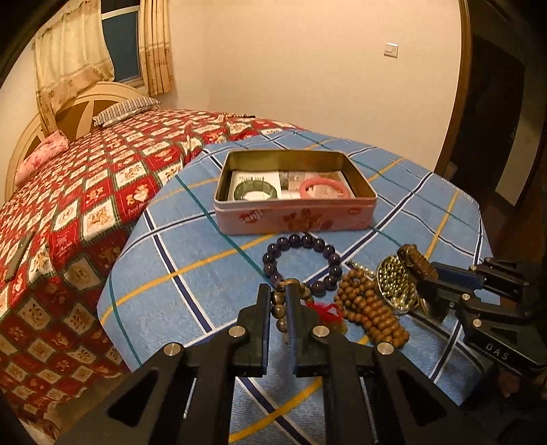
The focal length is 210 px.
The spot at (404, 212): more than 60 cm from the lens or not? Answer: No
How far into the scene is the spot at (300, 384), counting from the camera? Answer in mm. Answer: 125 mm
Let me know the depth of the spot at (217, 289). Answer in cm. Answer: 18.6 cm
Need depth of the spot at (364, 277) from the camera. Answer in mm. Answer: 175 mm
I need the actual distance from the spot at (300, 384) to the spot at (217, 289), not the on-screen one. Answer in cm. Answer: 11.0 cm
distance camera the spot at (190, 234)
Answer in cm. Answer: 23.8 cm
